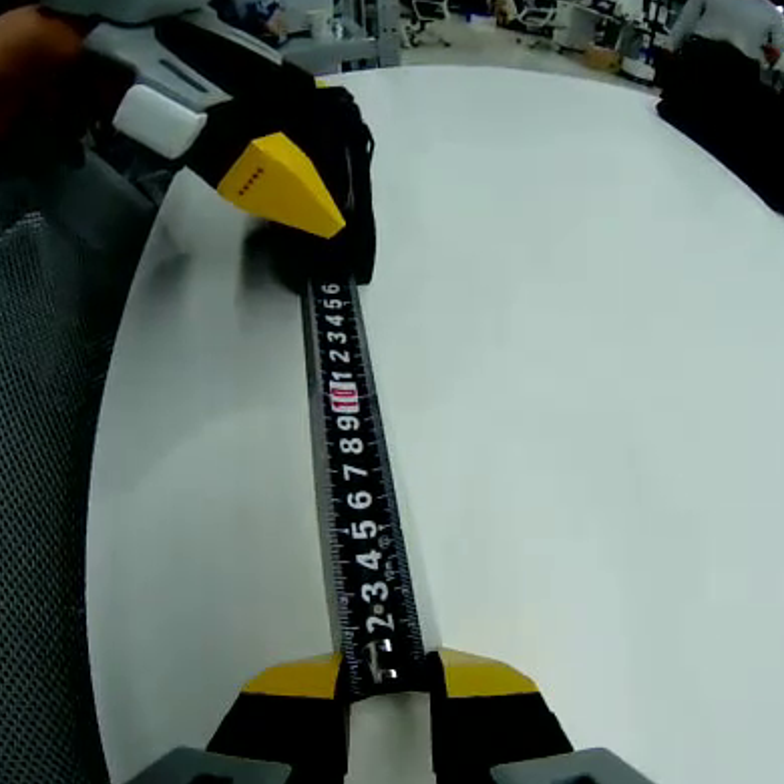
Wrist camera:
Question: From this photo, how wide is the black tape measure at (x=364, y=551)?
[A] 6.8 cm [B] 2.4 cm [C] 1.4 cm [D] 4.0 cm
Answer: B

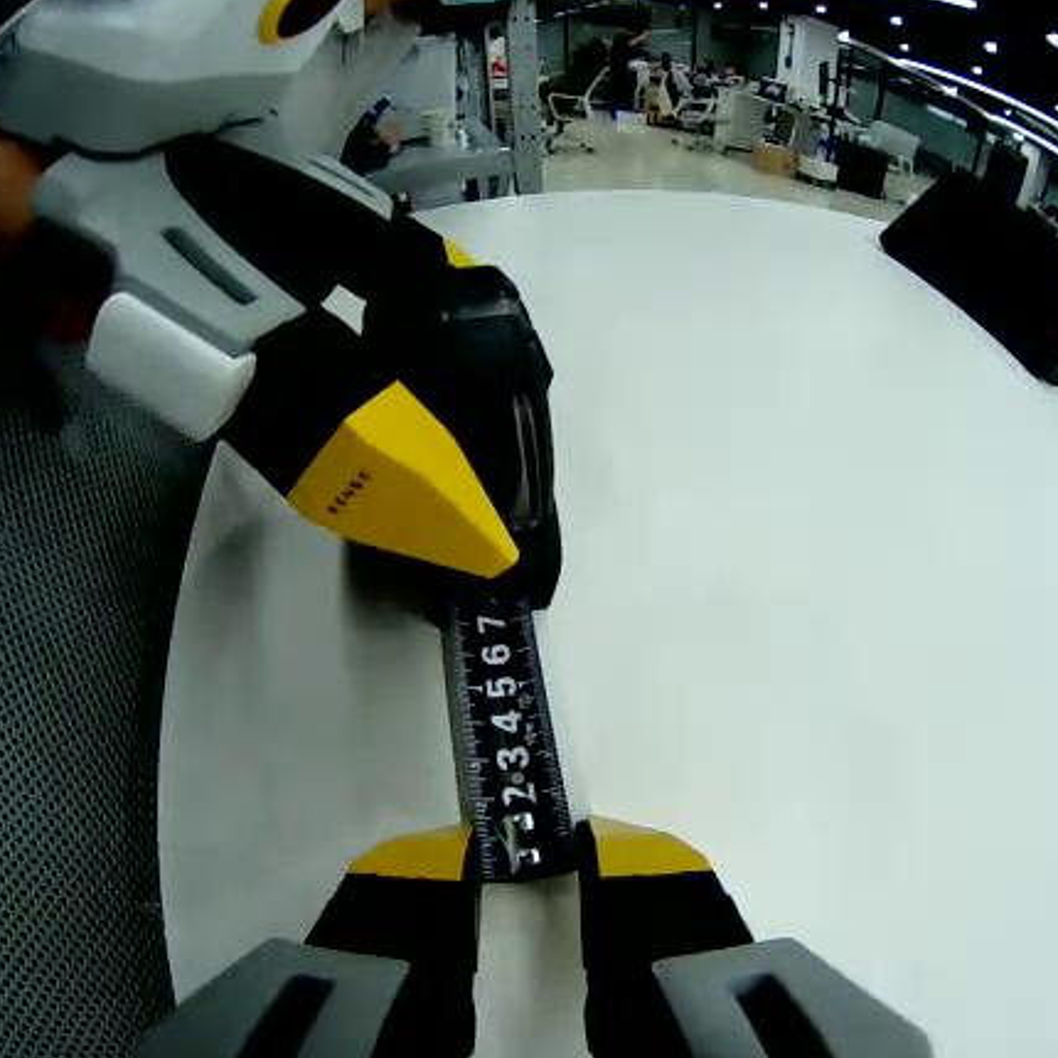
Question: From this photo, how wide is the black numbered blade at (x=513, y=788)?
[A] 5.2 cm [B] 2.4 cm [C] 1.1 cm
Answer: B

